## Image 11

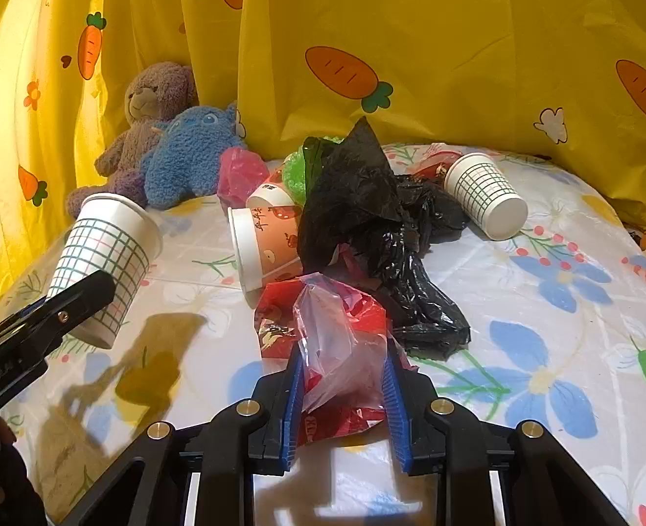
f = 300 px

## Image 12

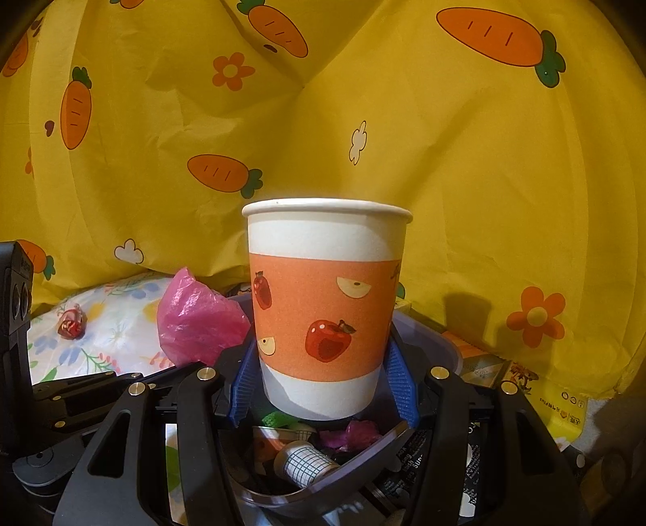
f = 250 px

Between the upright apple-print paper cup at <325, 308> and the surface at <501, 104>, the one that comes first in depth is the upright apple-print paper cup at <325, 308>.
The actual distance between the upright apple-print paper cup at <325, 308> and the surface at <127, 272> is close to 53.5 centimeters.
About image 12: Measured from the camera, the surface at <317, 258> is 7.4 centimeters away.
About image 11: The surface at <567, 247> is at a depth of 22.7 centimeters.
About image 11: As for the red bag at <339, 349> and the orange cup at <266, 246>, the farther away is the orange cup.
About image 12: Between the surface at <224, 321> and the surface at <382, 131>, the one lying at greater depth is the surface at <382, 131>.
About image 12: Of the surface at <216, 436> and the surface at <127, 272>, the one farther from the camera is the surface at <127, 272>.
